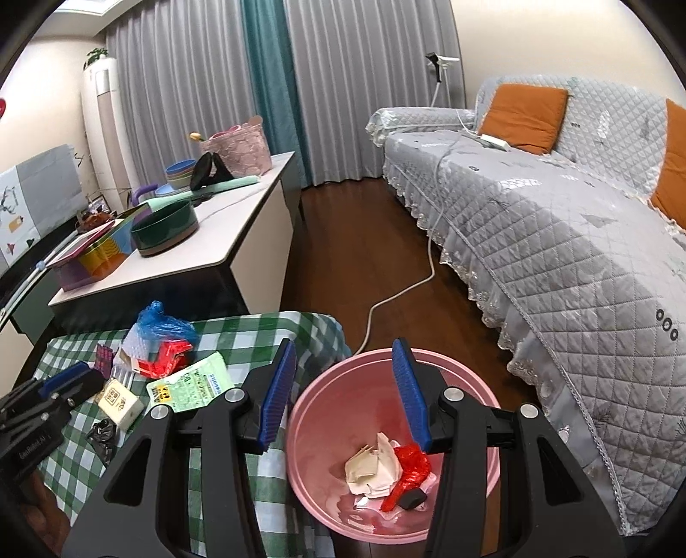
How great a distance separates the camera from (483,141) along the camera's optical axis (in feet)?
3.056

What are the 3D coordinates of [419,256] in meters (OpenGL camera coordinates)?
(0.311, 0.103, -1.042)

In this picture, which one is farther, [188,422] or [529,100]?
[529,100]

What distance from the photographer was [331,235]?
130.0 cm

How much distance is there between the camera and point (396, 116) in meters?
1.343

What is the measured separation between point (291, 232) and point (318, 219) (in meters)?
0.626

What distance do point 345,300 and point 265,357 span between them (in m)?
0.581

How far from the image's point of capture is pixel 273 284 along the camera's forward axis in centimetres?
58.1

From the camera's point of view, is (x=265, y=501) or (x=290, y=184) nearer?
(x=265, y=501)

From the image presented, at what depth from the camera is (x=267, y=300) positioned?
52.2cm

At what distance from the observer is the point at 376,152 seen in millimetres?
1962

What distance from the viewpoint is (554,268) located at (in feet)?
1.116

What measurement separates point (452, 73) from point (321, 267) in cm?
195.6

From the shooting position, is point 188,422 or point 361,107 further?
point 361,107

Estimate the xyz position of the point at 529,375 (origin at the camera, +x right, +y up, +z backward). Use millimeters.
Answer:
(402, -202, -436)

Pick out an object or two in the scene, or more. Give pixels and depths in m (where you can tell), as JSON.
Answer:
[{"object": "red plastic scrap", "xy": [409, 465], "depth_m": 0.368}, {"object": "pink bin", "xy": [326, 411], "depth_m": 0.327}, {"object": "checked cloth", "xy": [257, 334], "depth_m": 0.346}, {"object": "white cable", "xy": [412, 286]}, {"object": "small black crumpled scrap", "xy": [103, 431]}, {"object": "blue bag", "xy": [165, 325], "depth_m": 0.312}]

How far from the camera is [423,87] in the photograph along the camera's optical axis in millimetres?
1635

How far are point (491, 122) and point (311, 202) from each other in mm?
1268
